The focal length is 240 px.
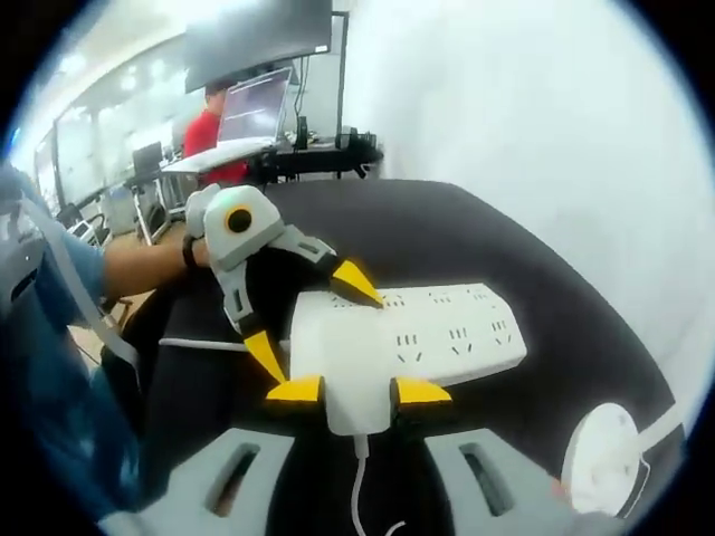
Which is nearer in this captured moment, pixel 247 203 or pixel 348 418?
pixel 348 418

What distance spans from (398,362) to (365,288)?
0.223 ft

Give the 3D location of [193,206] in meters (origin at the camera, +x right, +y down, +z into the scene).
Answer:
(-0.158, -0.061, 0.178)

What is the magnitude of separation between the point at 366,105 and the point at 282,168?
0.828m

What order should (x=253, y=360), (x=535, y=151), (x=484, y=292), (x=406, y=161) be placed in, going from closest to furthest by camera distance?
(x=253, y=360) < (x=484, y=292) < (x=535, y=151) < (x=406, y=161)

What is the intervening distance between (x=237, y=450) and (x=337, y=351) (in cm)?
11.9

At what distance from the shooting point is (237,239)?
188mm

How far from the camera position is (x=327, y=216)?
430 millimetres

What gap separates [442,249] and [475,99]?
1.885 ft

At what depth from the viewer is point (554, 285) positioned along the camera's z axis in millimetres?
293

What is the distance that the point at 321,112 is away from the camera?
2072mm

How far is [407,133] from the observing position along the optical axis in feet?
3.196

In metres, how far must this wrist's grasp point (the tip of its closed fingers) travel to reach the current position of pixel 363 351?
0.037

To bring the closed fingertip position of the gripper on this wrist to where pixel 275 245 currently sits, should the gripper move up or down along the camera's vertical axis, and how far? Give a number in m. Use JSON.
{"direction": "up", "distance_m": 0.079}

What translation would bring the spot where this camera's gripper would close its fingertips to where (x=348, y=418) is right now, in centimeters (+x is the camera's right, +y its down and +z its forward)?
(-1.8, 3.1, -1.1)

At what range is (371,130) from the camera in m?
1.391

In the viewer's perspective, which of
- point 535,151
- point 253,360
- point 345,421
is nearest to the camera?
point 345,421

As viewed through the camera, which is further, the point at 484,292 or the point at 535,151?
the point at 535,151

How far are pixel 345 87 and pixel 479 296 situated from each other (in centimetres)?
248.4

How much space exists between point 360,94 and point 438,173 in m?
1.264

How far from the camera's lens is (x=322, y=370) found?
14.8 centimetres

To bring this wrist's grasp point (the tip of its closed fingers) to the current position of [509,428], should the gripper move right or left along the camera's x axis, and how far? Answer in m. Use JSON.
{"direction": "right", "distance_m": 0.112}

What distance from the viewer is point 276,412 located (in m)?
0.070

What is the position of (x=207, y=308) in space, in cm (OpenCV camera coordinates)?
(-17.1, 4.4, 22.2)

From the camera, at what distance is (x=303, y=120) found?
1147 mm

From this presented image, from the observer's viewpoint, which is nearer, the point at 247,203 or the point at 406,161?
the point at 247,203

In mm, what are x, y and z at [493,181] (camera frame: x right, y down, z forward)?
(380, -252, 561)
